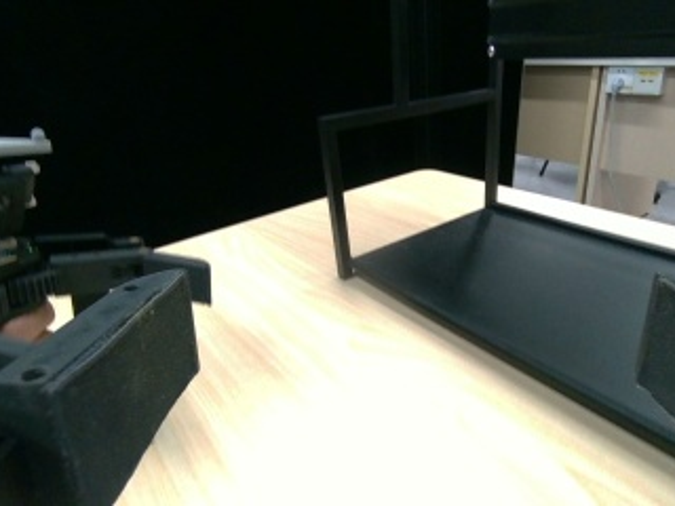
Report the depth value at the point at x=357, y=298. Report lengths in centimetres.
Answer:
36.3
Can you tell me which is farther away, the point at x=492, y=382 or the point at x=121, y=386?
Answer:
point at x=492, y=382
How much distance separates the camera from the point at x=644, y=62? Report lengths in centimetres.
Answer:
123.3
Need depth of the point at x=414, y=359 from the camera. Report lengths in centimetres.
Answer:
28.8
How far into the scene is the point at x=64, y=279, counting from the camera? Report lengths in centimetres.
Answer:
24.0
